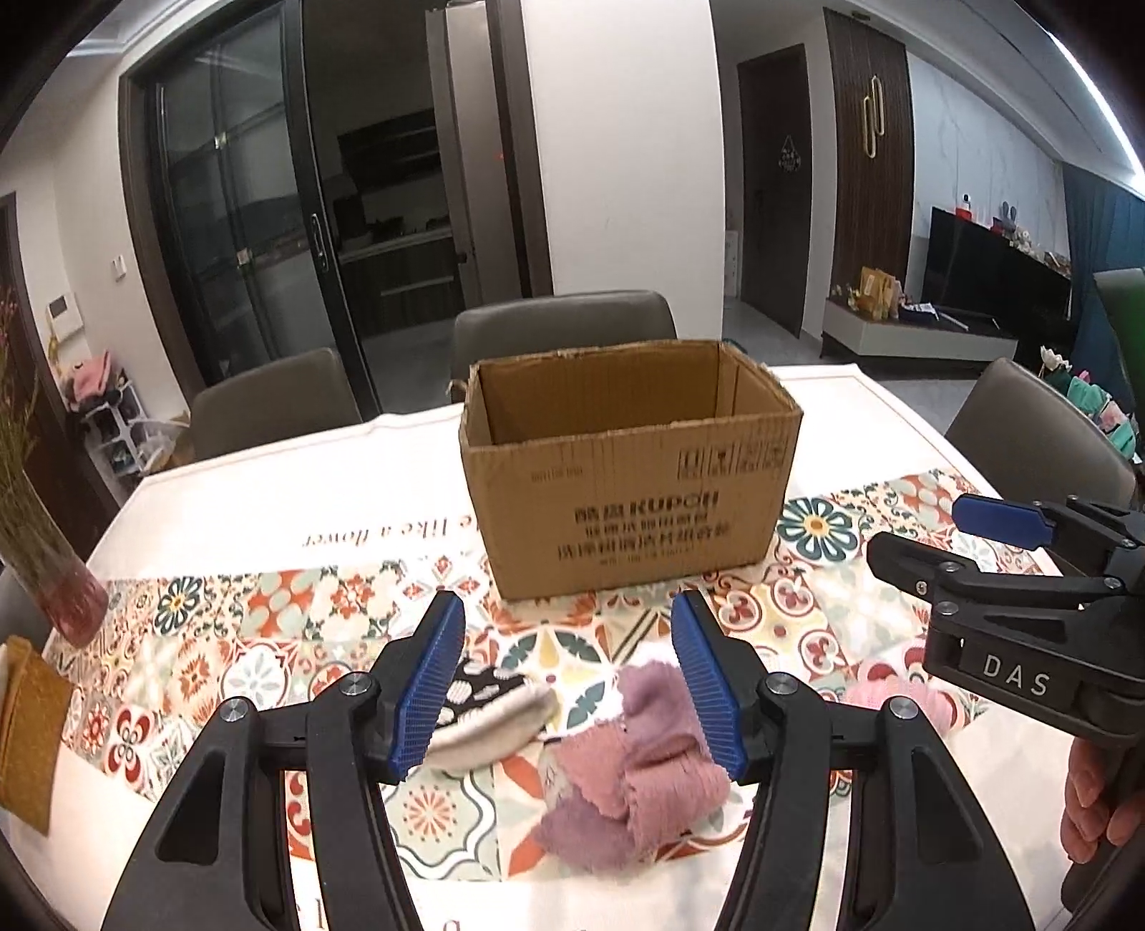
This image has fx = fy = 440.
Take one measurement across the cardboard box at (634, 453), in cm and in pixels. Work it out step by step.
Actual size ~ 20.8 cm
Edges: (620, 346), (651, 581)
Apparent size = sqrt((651 - 620)**2 + (581 - 346)**2) = 237 px
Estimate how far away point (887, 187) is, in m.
1.643
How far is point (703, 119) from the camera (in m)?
0.976
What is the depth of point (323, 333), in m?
1.414
